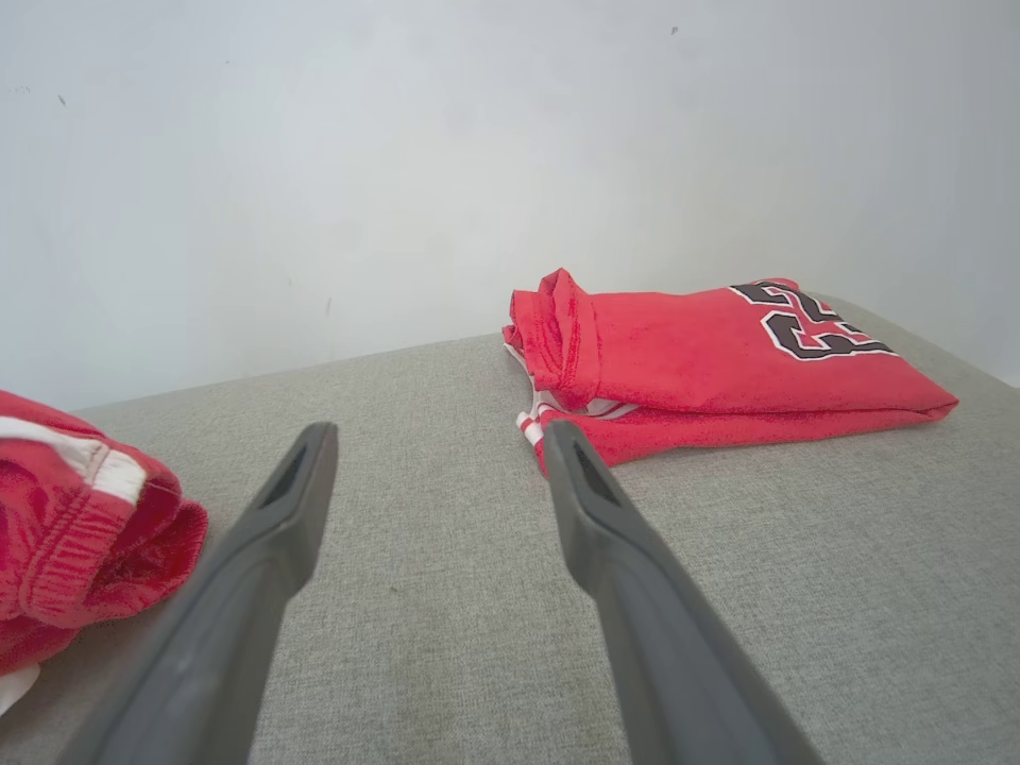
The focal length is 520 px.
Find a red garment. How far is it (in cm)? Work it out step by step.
Pixel: (730, 364)
Edges: (525, 366), (911, 366)
Apparent size = 911 − 525 = 386 px
Real size ≈ 19.6 cm
Depth = focal length × real size ÷ apparent size = 520 × 19.6 ÷ 386 = 26.4 cm
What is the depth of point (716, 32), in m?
0.45
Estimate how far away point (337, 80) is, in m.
0.46
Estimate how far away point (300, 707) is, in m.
0.18
